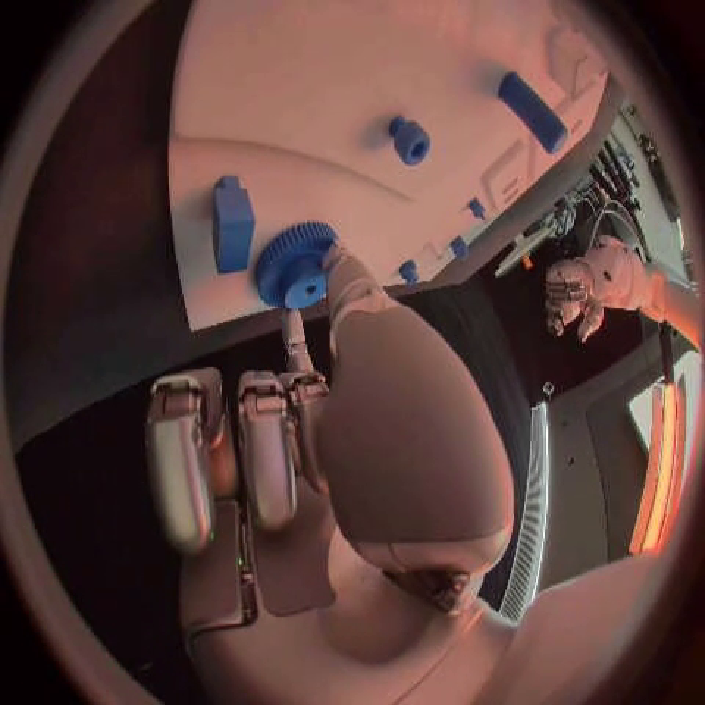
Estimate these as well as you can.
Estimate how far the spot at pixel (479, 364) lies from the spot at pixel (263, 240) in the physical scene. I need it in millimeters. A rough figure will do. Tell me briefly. Straight line: 1473 millimeters.
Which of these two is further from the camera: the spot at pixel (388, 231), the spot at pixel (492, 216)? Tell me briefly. The spot at pixel (492, 216), by depth.
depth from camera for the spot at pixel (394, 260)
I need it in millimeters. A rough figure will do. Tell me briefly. Maybe 205 millimeters.
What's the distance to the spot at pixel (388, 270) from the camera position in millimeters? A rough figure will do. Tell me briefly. I'd estimate 223 millimeters.
